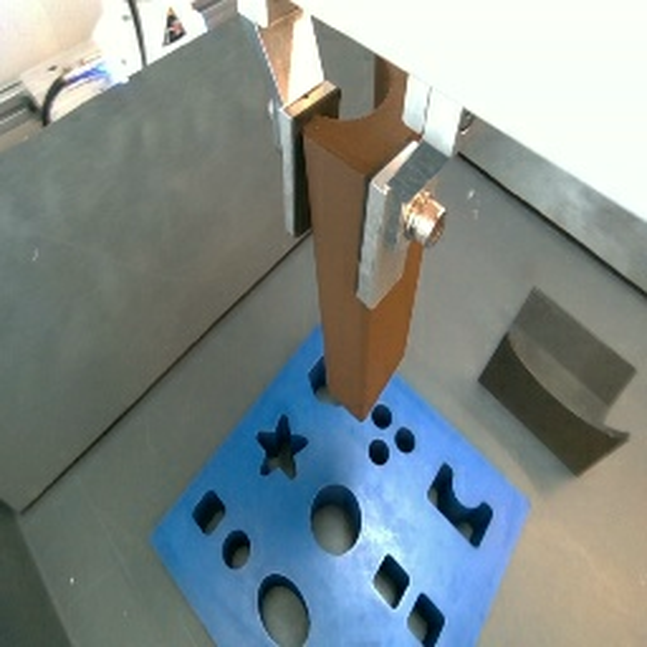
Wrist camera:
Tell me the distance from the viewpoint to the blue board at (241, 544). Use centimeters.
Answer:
Its depth is about 35.3 centimeters.
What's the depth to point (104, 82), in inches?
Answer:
The depth is 22.8 inches.
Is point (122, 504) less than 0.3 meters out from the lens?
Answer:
No
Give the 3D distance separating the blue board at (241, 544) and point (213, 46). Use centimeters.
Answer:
I'd say 38.9 centimeters.
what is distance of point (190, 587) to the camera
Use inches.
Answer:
Its depth is about 11.9 inches.
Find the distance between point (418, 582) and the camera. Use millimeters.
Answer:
Around 310 millimeters.
